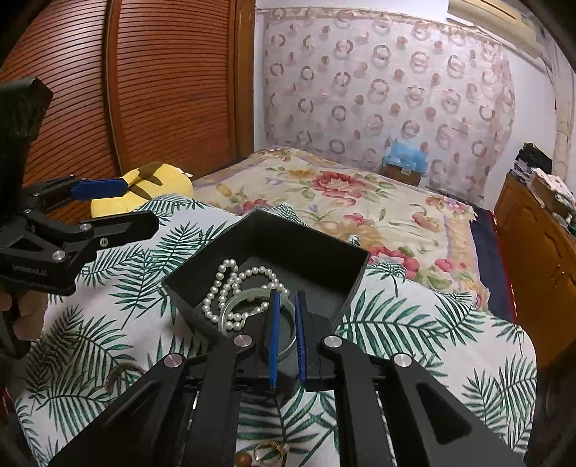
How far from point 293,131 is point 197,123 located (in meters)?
1.264

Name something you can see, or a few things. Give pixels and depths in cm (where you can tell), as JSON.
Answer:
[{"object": "pearl necklace", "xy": [230, 281]}, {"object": "yellow plush toy", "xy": [142, 193], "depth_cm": 57.4}, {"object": "black open box", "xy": [288, 248], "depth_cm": 23.3}, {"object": "pale green bangle", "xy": [233, 310]}]

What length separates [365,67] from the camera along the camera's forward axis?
1403 millimetres

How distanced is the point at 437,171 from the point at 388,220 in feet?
3.971

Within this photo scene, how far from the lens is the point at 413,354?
0.159 metres

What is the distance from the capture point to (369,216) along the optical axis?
0.871 metres

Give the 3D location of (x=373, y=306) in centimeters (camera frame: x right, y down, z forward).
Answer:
(8.6, 7.3, 20.5)

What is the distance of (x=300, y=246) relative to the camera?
8.83 inches

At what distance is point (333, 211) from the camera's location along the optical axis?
2.900 feet

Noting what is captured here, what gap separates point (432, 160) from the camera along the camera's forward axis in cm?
155.6

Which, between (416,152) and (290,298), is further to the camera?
(416,152)

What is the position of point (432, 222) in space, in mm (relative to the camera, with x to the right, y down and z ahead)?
(643, -53, 852)

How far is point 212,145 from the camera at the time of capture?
111.2 cm

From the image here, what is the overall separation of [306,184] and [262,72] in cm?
156.2

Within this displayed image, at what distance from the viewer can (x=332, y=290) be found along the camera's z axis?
0.220 metres

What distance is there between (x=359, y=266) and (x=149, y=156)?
0.959 meters

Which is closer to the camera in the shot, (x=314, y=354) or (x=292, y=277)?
(x=314, y=354)

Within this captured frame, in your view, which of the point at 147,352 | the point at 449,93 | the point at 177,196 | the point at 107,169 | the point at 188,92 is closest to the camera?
the point at 147,352
